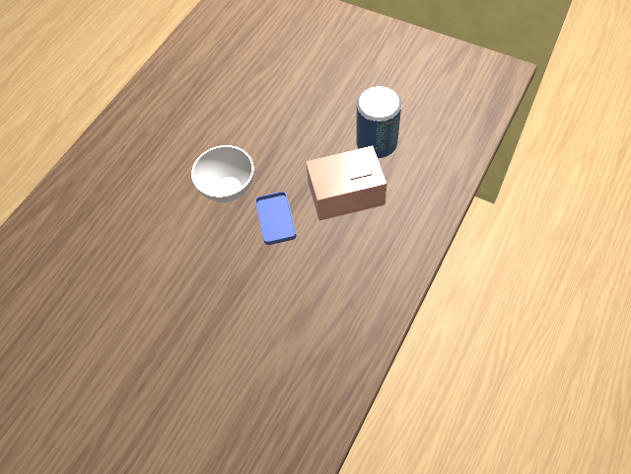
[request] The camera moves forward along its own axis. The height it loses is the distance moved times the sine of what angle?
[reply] about 61°
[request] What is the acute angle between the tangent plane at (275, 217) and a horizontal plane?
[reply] about 0°
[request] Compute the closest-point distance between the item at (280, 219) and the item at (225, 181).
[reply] about 20 mm
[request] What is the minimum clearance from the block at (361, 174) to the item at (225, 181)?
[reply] about 88 mm
